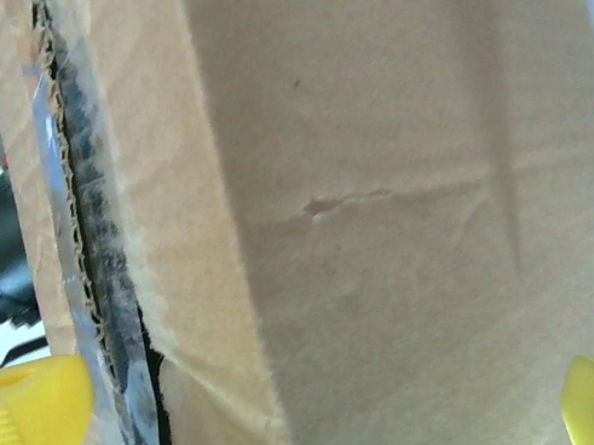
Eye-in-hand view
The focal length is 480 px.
Input: Is it the spot at pixel column 94, row 294 or the spot at pixel column 36, row 351 that's farther from the camera?
a. the spot at pixel column 94, row 294
b. the spot at pixel column 36, row 351
Output: b. the spot at pixel column 36, row 351
Input: How much distance separates the camera from the spot at pixel column 584, row 443?
a. 1.8 inches
b. 3.4 inches
c. 6.5 inches
d. 0.9 inches
Output: b. 3.4 inches
Input: What's the range from the camera to the spot at pixel column 38, row 425?
a. 19.8 inches
b. 5.9 inches
c. 10.8 inches
d. 3.2 inches
Output: d. 3.2 inches
Input: In this image, is the spot at pixel column 103, row 250 over 10 inches away from the camera?
a. Yes
b. No
Output: b. No
Input: Say whether the spot at pixel column 81, row 197 sits closer to the lens than the spot at pixel column 12, row 400 does.
a. Yes
b. No
Output: b. No
Input: Judging from the image, how far is the spot at pixel column 94, row 294 from the spot at pixel column 81, row 197?
a. 0.2 inches
b. 0.9 inches
c. 0.4 inches
Output: b. 0.9 inches
